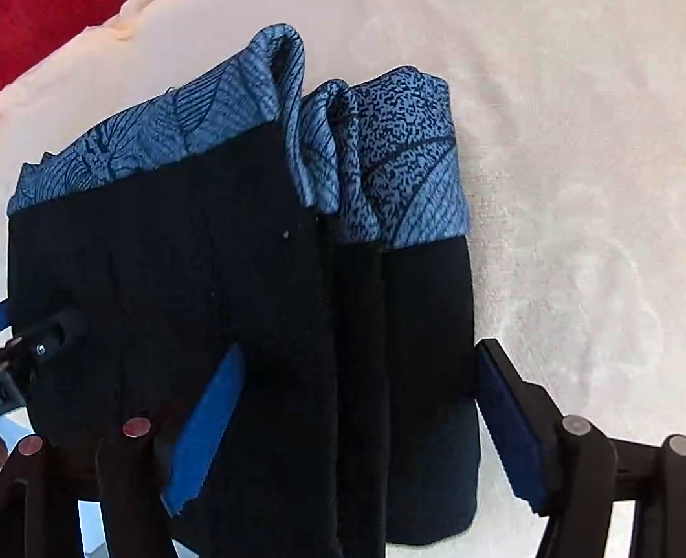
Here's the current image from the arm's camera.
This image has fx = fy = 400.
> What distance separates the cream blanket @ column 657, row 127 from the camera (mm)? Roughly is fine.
It's about 124 mm away.
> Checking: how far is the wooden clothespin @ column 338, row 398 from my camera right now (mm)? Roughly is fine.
I don't see a wooden clothespin.
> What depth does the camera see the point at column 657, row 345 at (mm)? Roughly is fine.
124 mm, roughly.
